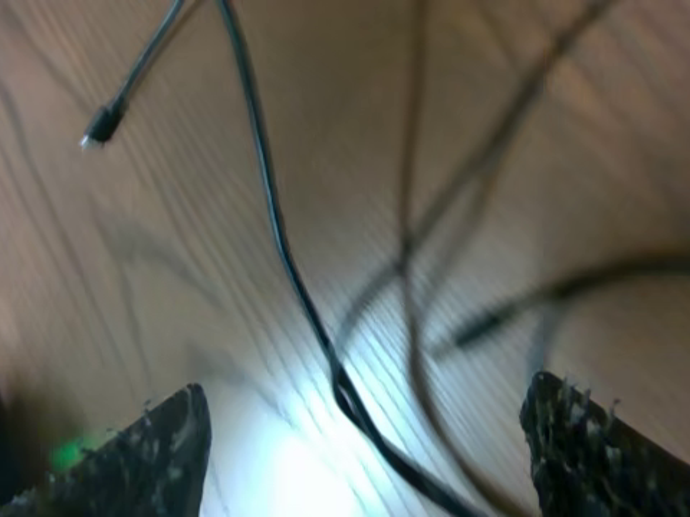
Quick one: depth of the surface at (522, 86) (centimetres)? 19.5cm or so.
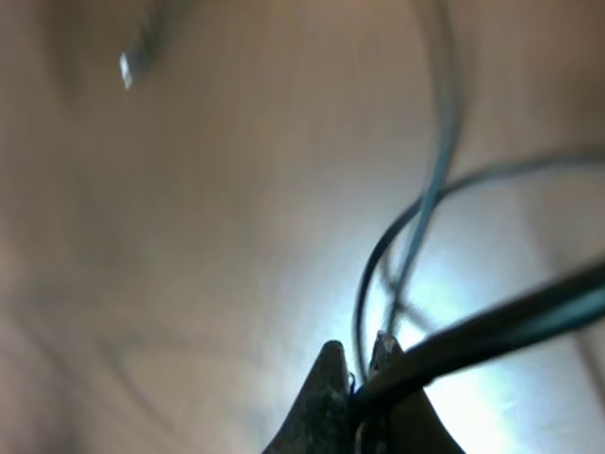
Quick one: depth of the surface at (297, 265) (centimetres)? 25.8cm or so.
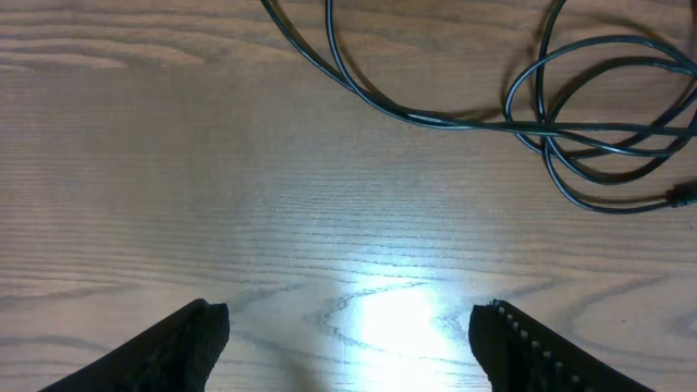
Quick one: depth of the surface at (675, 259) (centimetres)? 28.4cm or so.
